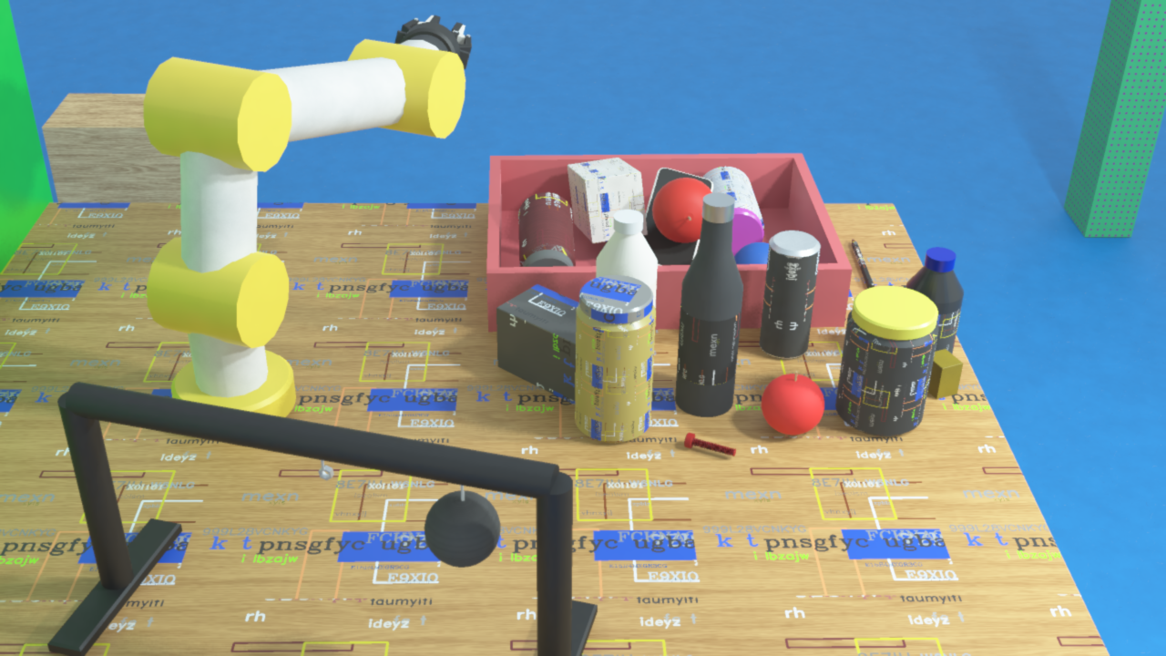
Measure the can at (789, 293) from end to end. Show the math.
Real size ≈ 14.1 cm
Edge pixels: (783, 359), (796, 230)
Size in the image = √((796 - 783)² + (359 - 230)²) = 130 px
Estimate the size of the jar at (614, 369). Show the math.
Real size ≈ 16.4 cm
Edge pixels: (614, 442), (616, 275)
Size in the image = √((616 - 614)² + (442 - 275)²) = 167 px
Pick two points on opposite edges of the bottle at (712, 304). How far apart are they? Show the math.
Real size ≈ 5.8 cm
Edge pixels: (680, 302), (740, 306)
Size in the image = √((740 - 680)² + (306 - 302)²) = 60 px
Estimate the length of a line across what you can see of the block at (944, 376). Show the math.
Real size ≈ 4.7 cm
Edge pixels: (941, 397), (949, 352)
Size in the image = √((949 - 941)² + (397 - 352)²) = 46 px
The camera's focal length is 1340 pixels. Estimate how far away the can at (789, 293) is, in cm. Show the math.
Distance = focal length · real size / size in the image = 1340 · 14.1 / 130 = 145.3 cm
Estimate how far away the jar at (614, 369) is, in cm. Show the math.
Distance = focal length · real size / size in the image = 1340 · 16.4 / 167 = 131.6 cm
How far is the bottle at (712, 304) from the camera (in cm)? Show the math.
Distance = focal length · real size / size in the image = 1340 · 5.8 / 60 = 129.5 cm
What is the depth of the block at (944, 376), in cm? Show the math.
Distance = focal length · real size / size in the image = 1340 · 4.7 / 46 = 136.9 cm
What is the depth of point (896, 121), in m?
3.684
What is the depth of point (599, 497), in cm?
124.9
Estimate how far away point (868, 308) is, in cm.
129.3
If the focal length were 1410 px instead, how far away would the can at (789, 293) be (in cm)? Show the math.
Distance = focal length · real size / size in the image = 1410 · 14.1 / 130 = 152.9 cm
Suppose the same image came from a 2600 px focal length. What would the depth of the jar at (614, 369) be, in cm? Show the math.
Distance = focal length · real size / size in the image = 2600 · 16.4 / 167 = 255.3 cm
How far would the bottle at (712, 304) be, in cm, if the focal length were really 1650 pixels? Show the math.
Distance = focal length · real size / size in the image = 1650 · 5.8 / 60 = 159.5 cm
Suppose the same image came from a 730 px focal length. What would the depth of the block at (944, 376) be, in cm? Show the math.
Distance = focal length · real size / size in the image = 730 · 4.7 / 46 = 74.6 cm
